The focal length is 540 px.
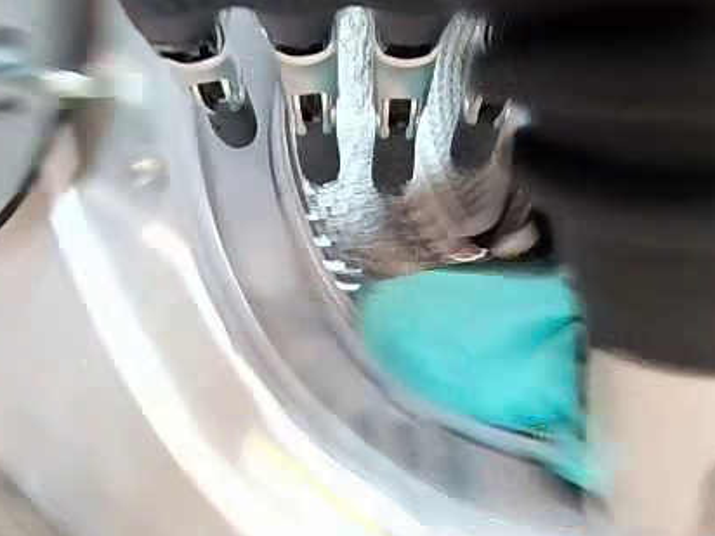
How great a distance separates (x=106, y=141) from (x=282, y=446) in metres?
0.145

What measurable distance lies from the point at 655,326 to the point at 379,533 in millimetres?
179

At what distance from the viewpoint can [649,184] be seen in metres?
0.063

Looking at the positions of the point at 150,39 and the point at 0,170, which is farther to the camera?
the point at 0,170

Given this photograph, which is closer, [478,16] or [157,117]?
[478,16]

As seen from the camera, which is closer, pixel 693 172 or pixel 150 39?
pixel 693 172

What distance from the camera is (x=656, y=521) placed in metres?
0.118

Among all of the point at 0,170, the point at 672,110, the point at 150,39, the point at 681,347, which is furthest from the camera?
the point at 0,170

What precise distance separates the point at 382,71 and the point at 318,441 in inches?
6.16

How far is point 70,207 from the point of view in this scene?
23.4cm

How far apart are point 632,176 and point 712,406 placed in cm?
5.0

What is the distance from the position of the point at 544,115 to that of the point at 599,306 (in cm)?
3.3

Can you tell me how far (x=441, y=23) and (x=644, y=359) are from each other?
7.0 centimetres

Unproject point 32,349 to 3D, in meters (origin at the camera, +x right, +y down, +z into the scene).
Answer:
(-0.155, 0.039, 0.262)

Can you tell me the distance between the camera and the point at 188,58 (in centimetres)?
12.2

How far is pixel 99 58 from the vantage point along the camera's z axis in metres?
0.208

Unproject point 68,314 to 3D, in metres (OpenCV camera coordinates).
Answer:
(-0.129, 0.021, 0.246)

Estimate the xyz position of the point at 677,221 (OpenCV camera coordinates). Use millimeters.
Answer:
(37, -5, 62)

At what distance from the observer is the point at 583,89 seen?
0.060 m

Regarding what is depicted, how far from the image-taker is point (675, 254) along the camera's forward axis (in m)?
0.066

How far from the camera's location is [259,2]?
85mm

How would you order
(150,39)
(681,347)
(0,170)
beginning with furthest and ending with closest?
(0,170) → (150,39) → (681,347)

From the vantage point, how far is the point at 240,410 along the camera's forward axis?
23.9 centimetres
